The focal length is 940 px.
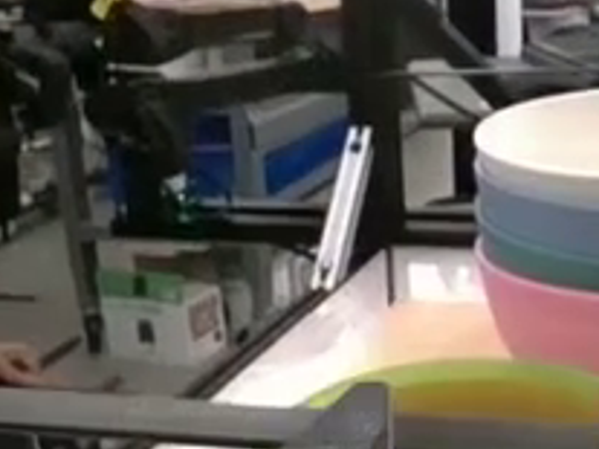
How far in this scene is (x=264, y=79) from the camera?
0.87 meters

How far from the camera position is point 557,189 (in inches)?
13.75

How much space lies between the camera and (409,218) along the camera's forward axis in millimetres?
886

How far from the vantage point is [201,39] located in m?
0.93

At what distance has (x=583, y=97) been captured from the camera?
0.46m

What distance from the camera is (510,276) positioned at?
1.241ft

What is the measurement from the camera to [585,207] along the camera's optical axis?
344 mm

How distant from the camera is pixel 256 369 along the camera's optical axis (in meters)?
0.65

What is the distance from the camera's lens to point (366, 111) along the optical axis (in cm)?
81.6

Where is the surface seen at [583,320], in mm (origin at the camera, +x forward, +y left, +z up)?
(359, -113, -38)

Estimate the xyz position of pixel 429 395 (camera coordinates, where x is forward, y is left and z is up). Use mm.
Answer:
(293, -42, -54)
